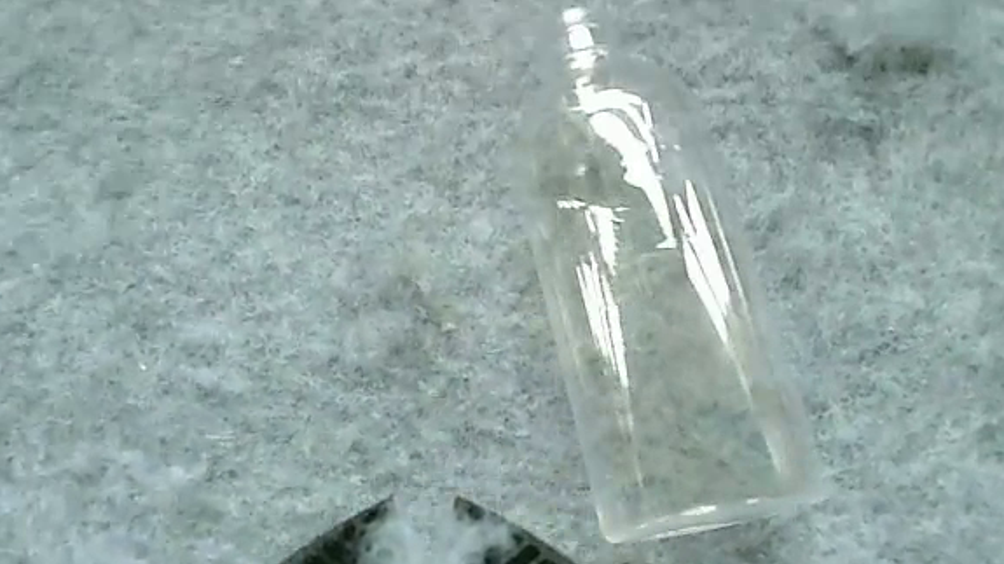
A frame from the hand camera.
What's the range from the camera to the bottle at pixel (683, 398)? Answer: Roughly 17.7 centimetres from the viewpoint.
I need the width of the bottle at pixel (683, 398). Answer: I'd say 4.8 centimetres.
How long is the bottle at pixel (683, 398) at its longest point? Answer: Around 12.7 centimetres, longest side.
